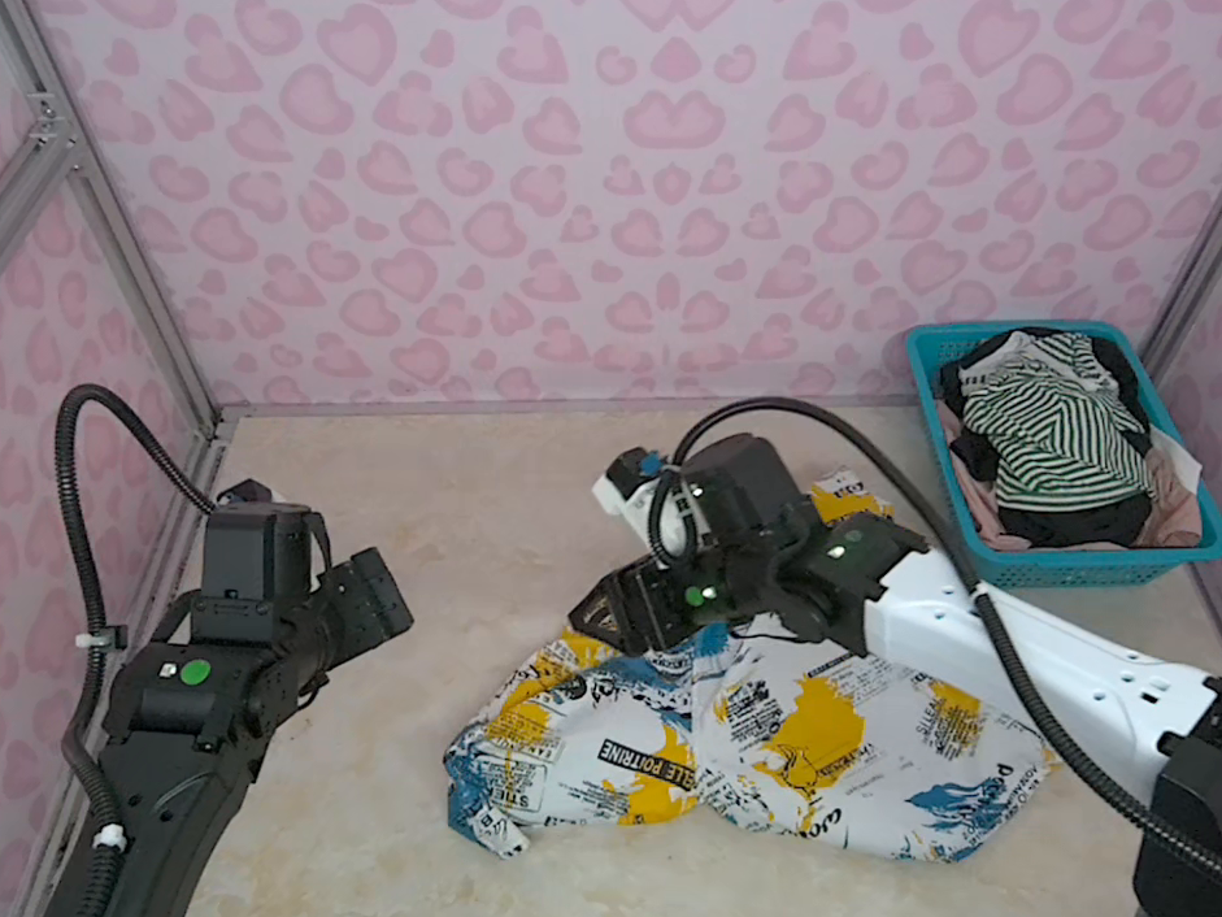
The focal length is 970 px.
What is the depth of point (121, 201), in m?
1.03
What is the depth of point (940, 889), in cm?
85.2
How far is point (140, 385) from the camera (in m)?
1.14
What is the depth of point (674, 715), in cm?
91.1
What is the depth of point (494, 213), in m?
1.06
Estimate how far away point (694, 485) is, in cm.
66.3
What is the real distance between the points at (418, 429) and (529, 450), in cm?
14.4
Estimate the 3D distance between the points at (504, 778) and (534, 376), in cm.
54.5
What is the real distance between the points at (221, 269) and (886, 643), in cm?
87.9
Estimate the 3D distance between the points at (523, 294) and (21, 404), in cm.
52.7
